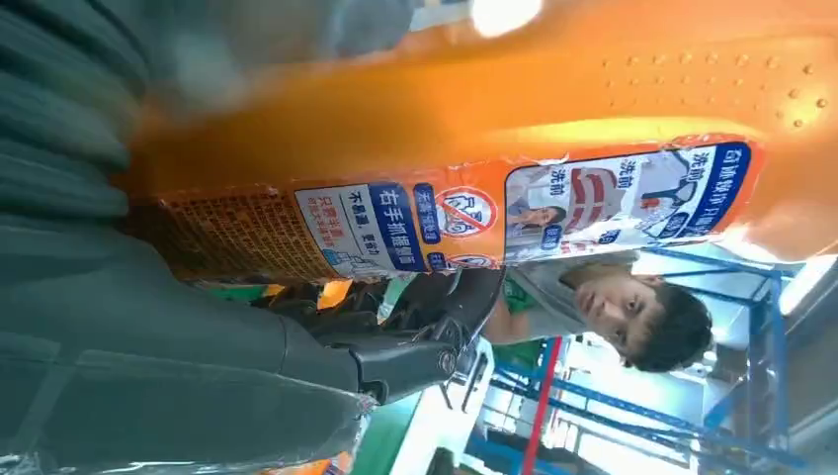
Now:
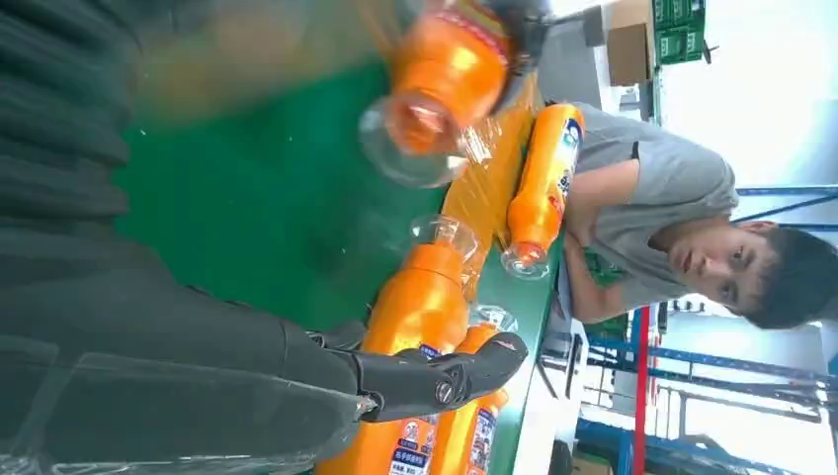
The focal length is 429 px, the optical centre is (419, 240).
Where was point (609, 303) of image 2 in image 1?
[516, 328]
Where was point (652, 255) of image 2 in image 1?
[561, 290]
